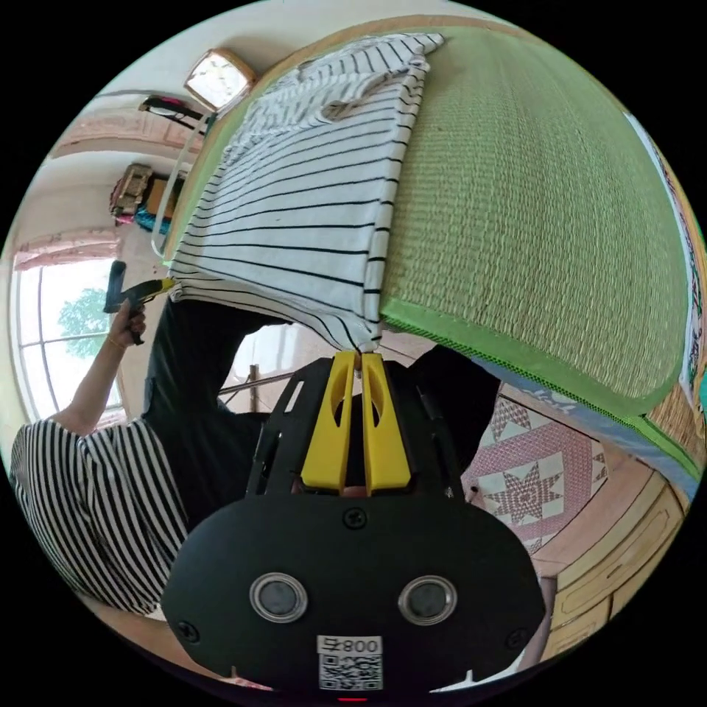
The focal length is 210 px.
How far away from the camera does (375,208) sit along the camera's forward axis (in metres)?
0.143

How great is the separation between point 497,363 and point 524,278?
0.195 feet

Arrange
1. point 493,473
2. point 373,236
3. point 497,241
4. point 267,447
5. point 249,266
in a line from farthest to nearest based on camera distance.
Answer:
point 493,473, point 249,266, point 373,236, point 497,241, point 267,447

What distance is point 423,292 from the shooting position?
136 mm

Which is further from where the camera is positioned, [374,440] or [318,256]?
[318,256]

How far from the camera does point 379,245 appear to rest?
145 millimetres

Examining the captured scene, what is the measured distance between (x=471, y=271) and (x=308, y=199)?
18.7 cm

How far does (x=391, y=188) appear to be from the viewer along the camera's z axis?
0.134m

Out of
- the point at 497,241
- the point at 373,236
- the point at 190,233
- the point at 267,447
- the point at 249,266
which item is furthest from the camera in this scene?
the point at 190,233

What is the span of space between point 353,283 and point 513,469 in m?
0.877

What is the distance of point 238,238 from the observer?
0.838ft

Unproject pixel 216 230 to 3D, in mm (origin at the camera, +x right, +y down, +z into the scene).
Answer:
(-265, -252, 301)

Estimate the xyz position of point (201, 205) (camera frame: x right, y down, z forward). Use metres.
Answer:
(-0.372, -0.379, 0.334)

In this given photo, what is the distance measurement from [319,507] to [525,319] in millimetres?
147

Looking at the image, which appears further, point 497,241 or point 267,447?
point 497,241

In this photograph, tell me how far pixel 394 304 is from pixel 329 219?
111 mm

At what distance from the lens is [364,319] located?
0.166 meters

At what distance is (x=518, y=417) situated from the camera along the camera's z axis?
57.3 centimetres

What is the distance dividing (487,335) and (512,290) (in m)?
0.035

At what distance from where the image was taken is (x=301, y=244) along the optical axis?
192 mm

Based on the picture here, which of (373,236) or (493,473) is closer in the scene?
(373,236)

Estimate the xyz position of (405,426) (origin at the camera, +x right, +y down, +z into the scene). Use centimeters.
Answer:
(2.0, 2.5, 7.6)

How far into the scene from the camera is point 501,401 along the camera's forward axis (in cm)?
60.9
